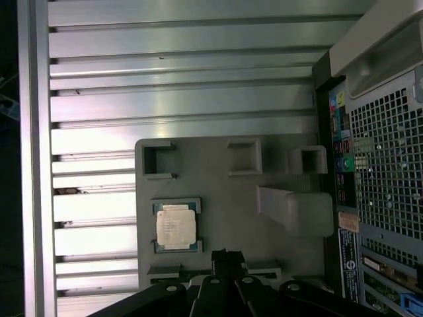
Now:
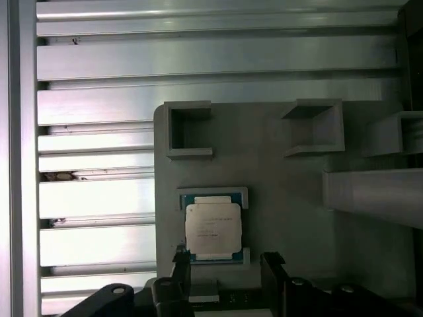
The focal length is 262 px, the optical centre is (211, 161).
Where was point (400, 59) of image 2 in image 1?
[314, 103]
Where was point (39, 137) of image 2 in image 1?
[53, 163]
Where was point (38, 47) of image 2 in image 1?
[51, 98]
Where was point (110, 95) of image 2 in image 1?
[104, 132]
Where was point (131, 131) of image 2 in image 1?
[120, 157]
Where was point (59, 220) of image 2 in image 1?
[67, 222]
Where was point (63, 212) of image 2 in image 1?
[70, 217]
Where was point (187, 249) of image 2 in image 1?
[158, 242]
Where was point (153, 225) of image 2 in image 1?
[135, 225]
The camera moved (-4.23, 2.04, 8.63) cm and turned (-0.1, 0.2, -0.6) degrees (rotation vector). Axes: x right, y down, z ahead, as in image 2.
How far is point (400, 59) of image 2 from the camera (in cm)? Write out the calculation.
Same point in image 1: (314, 103)
Lens distortion: small
Without the rotation = (314, 103) rotated by (0.1, -0.2, 0.6) degrees = (314, 104)
Shift in x = 314 - 400 = -86 px
Pixels from centre = 314 - 211 = 103 px
Depth = (focal length · move right - pixels from centre · move ahead) / shift = (262 · (-4.23) - 103 · 8.63) / (-86) = (-1108.26 - 888.89) / (-86) = -1997.15 / (-86) = 23.2 cm
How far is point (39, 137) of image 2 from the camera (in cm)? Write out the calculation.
Same point in image 1: (53, 163)
Lens distortion: small
Without the rotation = (53, 163) rotated by (0.1, -0.2, 0.6) degrees = (52, 161)
Shift in y = 161 - 137 = 24 px
Pixels from centre = 161 - 161 = 0 px
Depth = (focal length · move down - pixels from centre · move ahead) / shift = (262 · 2.04 - 0 · 8.63) / 24 = (534.48 - 0) / 24 = 534.48 / 24 = 22.3 cm
